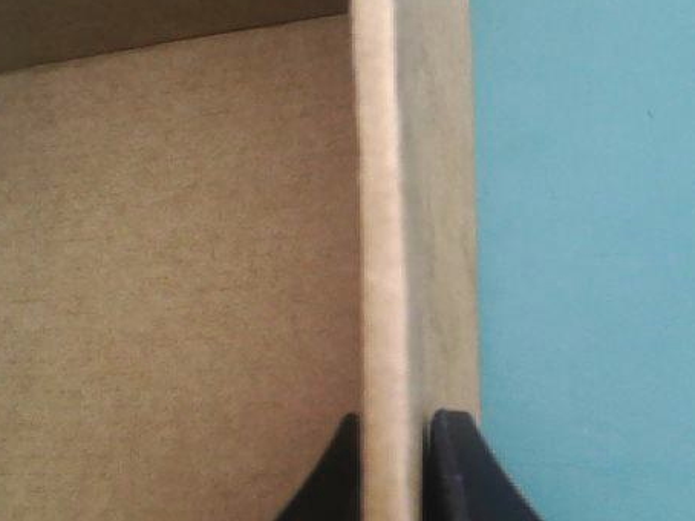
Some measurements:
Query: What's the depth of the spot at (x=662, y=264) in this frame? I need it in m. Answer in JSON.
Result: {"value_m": 0.29}
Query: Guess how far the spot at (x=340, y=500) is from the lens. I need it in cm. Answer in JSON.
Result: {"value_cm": 9}
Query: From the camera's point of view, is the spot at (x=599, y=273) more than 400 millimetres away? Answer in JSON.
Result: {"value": false}
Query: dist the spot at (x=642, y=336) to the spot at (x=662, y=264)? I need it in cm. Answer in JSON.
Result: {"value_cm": 3}
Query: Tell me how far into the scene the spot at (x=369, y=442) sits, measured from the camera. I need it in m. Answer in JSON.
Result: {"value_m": 0.09}
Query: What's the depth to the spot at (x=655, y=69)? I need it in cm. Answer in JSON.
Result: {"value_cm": 31}
